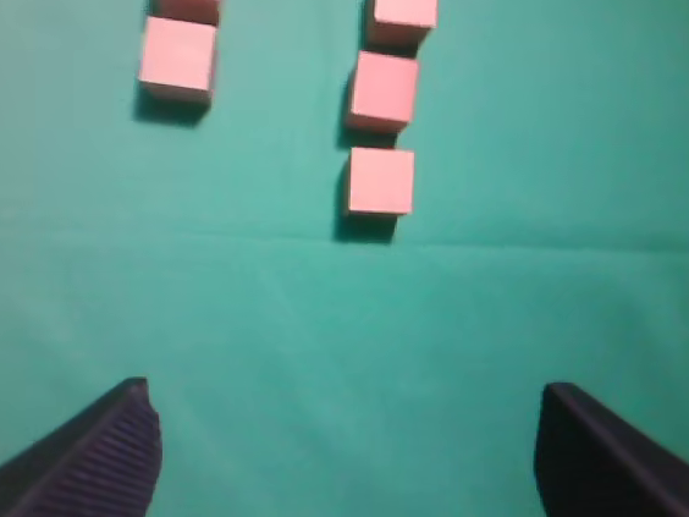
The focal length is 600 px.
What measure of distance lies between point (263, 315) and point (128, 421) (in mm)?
187

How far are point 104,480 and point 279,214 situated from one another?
204 mm

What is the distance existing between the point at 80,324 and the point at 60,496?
0.217 metres

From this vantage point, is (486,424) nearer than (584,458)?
No

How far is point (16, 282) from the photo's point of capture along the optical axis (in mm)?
279

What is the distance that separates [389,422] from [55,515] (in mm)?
227

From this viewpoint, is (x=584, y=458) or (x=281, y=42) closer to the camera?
(x=584, y=458)

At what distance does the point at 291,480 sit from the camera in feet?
0.951

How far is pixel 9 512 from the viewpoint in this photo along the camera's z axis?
0.239 feet

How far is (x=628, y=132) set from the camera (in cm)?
30.9

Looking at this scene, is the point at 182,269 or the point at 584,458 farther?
the point at 182,269

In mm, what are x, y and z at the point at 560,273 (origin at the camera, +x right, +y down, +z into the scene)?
(109, 7, 304)

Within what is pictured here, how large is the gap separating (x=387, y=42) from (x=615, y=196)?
5.52 inches

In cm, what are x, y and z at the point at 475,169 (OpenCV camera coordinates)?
(6.6, -4.5, 30.1)

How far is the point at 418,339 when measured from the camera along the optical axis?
29.6cm

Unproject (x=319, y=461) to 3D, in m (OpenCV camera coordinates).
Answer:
(-0.012, 0.097, 0.291)

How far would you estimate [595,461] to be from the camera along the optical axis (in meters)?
0.095

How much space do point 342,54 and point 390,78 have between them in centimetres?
3.7

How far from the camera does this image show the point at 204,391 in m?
0.286

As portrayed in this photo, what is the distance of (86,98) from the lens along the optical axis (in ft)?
0.931

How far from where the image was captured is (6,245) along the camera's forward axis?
0.916 feet
